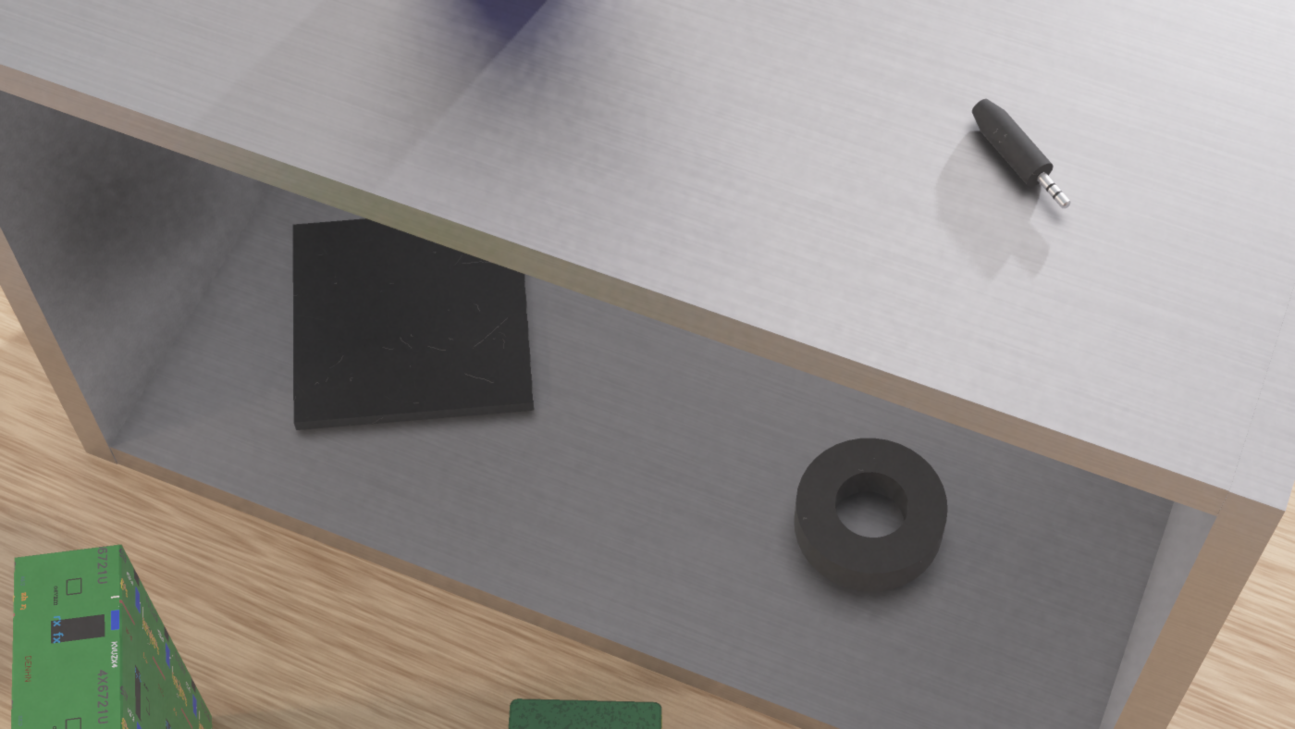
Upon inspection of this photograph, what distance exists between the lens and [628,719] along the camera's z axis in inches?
34.73

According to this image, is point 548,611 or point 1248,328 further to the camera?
point 548,611

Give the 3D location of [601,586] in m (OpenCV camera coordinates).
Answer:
(-0.020, 0.097, 0.931)

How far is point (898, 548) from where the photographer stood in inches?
36.12

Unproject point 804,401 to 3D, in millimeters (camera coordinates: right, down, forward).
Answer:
(72, 17, 977)

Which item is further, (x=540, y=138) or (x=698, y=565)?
(x=698, y=565)

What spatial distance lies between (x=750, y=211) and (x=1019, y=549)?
32.3 cm

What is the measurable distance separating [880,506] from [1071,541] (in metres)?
0.085

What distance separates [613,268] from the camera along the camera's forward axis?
663 millimetres

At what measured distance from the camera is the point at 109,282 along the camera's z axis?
0.916 m

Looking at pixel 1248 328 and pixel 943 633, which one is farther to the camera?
pixel 943 633

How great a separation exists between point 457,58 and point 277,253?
1.117 feet

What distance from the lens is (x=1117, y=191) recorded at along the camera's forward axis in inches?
26.56

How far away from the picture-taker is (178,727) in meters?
0.839

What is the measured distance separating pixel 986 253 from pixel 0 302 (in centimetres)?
55.7

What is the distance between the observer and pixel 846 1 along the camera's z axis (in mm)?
716

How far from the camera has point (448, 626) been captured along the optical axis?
94.1cm
